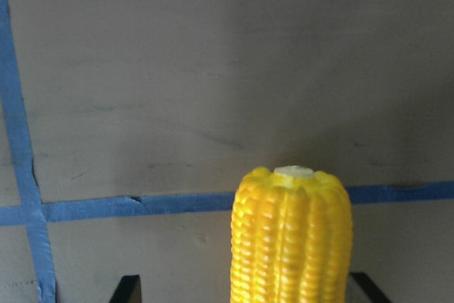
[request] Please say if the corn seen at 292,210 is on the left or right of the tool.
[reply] right
